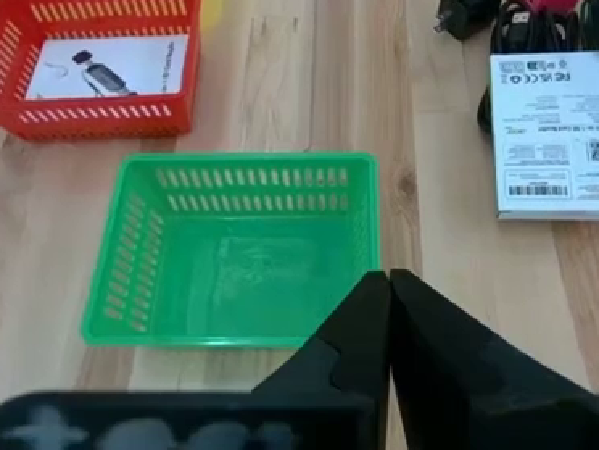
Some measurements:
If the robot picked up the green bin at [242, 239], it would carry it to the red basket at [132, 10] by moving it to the left in the frame.
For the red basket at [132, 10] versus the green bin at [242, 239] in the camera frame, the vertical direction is up.
